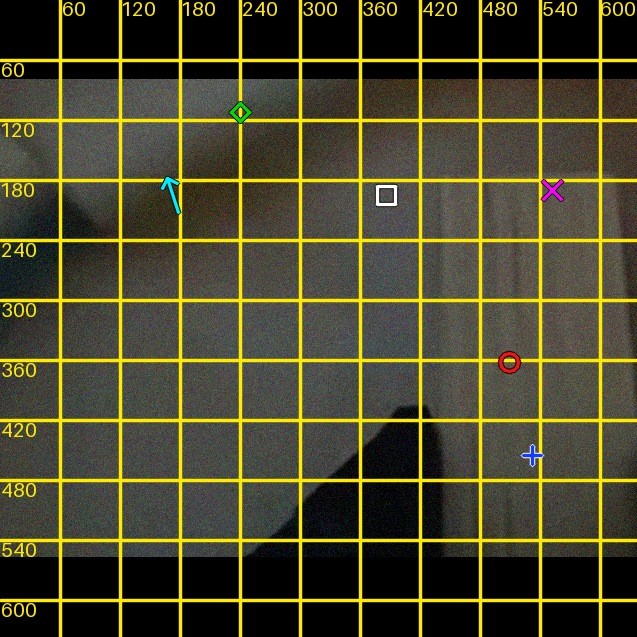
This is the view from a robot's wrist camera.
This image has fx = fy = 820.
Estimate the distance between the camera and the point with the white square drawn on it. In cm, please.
14.2 centimeters.

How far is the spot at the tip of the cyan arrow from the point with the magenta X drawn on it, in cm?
7.3 centimeters.

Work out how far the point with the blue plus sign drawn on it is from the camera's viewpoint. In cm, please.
9.2 centimeters.

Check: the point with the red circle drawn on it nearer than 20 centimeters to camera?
Yes.

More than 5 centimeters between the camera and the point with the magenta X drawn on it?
Yes.

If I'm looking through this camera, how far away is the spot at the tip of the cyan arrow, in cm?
14.9 centimeters.

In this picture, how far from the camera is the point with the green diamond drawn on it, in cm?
14.6 centimeters.

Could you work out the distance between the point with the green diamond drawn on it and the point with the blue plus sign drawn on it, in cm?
8.4 centimeters.

